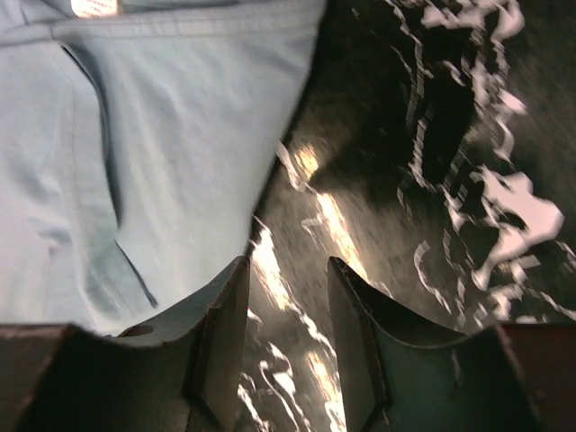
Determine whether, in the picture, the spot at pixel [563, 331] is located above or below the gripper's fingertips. below
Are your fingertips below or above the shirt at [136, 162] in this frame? below
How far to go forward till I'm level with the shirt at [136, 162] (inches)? 3.2 inches
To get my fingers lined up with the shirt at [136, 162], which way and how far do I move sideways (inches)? 3.6 inches to the left
